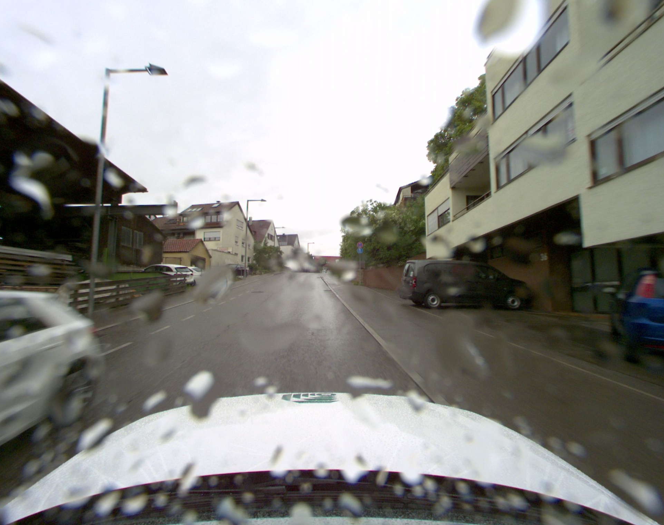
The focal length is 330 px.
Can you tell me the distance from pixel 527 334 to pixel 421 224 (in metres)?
18.7

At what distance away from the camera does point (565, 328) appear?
8.13m

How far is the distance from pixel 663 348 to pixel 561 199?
5.40 metres

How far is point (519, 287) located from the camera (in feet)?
42.4

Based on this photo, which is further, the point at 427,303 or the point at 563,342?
the point at 427,303

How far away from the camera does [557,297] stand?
12.6m

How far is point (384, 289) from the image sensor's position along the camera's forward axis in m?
21.9

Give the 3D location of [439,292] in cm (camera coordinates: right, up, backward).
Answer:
(393, -111, -1278)

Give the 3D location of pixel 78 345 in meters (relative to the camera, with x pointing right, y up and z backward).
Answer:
(-2.64, -0.85, -3.25)

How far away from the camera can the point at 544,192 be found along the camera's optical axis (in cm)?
1019

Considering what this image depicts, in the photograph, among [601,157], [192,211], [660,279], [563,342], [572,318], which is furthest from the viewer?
[192,211]

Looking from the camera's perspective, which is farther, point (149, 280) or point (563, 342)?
point (149, 280)

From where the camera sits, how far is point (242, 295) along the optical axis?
1683 cm

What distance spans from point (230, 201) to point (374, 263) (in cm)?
3433

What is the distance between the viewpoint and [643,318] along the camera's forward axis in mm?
5262

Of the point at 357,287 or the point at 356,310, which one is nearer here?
the point at 356,310

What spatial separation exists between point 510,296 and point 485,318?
372cm

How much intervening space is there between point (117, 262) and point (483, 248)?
22.1 metres

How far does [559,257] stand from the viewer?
12744 mm

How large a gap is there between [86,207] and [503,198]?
21203 mm

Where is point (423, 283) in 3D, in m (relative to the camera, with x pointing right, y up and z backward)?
(3.29, -0.76, -12.63)

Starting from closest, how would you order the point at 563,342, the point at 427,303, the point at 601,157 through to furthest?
the point at 563,342 → the point at 601,157 → the point at 427,303

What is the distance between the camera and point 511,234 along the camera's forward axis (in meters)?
14.4
